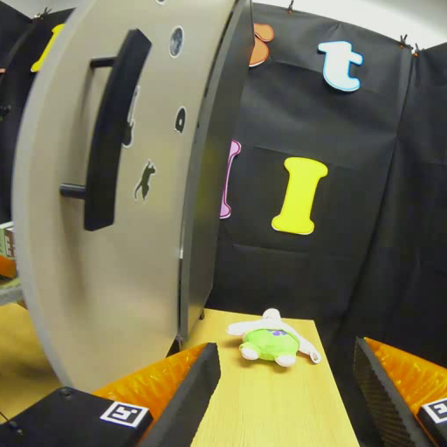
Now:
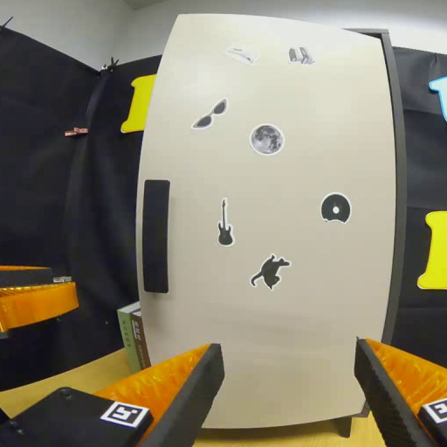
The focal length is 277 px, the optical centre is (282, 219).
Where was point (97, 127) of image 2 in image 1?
[13, 67]
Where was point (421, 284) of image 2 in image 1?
[275, 225]
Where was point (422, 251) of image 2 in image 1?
[277, 193]
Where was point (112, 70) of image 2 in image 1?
[42, 18]
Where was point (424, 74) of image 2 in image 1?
[319, 37]
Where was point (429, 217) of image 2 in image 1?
[289, 162]
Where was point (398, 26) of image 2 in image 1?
out of view
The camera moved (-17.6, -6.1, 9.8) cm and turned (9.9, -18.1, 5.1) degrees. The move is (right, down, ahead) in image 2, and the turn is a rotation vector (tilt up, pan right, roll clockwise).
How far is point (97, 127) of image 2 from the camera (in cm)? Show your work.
In image 1: (13, 67)
Lens distortion: too large to triangulate
Depth ≈ 86.2 cm
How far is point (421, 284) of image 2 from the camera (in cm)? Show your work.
In image 1: (275, 225)
Lens distortion: too large to triangulate
Depth ≈ 79.6 cm
